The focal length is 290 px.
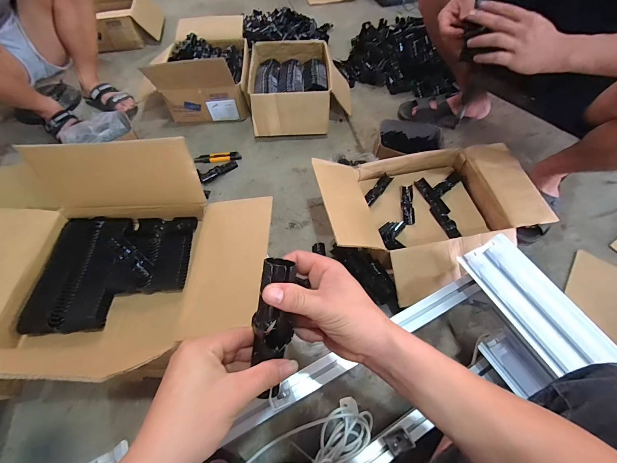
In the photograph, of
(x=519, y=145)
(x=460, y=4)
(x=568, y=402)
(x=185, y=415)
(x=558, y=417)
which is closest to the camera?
(x=185, y=415)

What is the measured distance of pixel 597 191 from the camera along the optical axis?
0.959 metres

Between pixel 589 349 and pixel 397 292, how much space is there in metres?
0.330

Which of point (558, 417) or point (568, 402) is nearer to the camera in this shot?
point (558, 417)

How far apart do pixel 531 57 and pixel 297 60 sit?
87.5cm

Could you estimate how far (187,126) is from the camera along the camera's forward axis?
1.089 m

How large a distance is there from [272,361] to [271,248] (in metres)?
0.575

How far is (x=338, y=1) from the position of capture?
1.652 metres

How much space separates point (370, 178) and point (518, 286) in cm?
46.5

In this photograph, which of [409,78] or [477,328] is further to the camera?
[409,78]

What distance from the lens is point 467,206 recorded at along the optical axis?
2.685ft

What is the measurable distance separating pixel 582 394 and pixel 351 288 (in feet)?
0.851

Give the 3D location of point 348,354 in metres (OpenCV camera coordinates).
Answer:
(0.038, 0.116, 0.277)

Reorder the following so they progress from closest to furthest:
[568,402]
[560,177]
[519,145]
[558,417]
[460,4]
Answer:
[558,417] → [568,402] → [460,4] → [560,177] → [519,145]

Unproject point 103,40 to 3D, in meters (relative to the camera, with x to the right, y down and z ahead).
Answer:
(-0.915, -0.853, 1.311)

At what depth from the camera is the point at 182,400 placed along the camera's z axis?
0.213 meters

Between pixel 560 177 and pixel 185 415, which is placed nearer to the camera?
pixel 185 415

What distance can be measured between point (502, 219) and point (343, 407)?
0.583m

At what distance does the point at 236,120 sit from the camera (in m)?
1.110

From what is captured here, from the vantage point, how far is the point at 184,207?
1.973ft

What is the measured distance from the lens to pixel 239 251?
1.651ft

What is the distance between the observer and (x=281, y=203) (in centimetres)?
90.9

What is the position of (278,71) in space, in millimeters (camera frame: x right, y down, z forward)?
(-118, -636, 1169)
